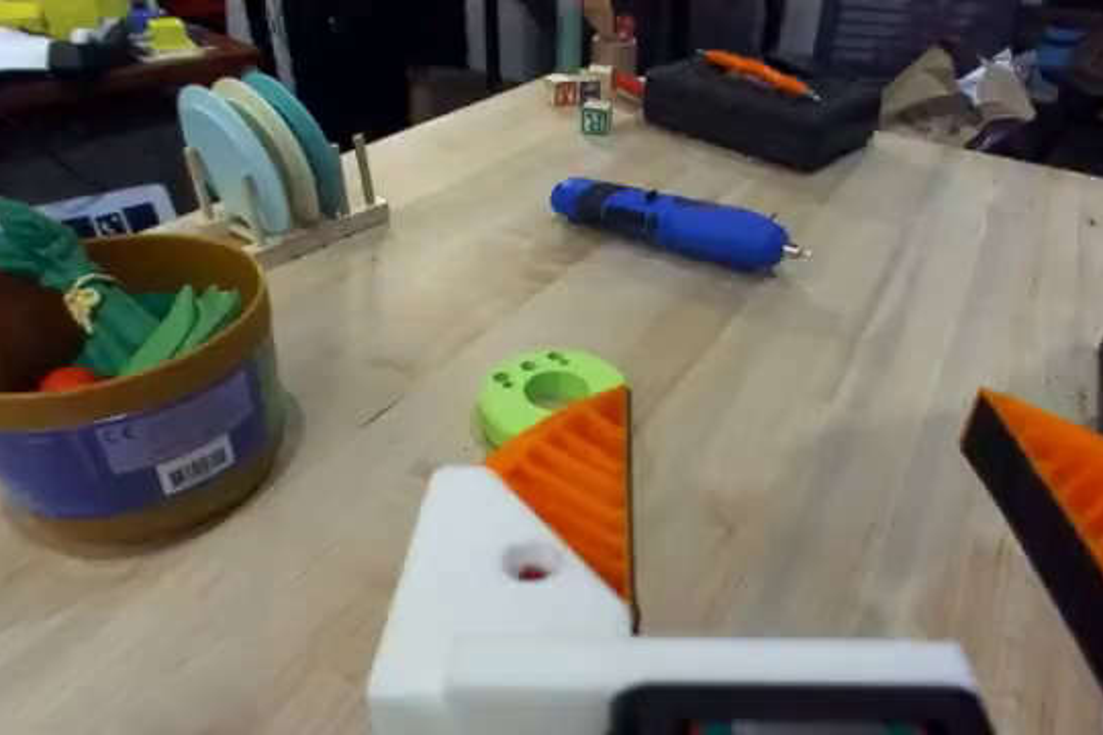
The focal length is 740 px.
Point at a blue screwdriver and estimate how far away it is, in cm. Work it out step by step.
Location: (664, 219)
Opposite edges: (551, 192), (801, 254)
Span in pixels = √((801 − 551)² + (254 − 192)²) = 258 px
Actual span ≈ 21.8 cm
Depth = focal length × actual span / span in pixels = 740 × 21.8 / 258 = 62.5 cm
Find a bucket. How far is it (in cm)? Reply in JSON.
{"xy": [123, 397], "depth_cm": 29.2}
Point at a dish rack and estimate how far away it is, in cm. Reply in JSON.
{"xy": [266, 154], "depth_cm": 52.0}
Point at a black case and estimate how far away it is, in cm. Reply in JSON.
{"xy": [756, 103], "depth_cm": 78.3}
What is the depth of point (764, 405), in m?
0.462
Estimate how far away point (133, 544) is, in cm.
34.8
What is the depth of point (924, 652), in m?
0.101
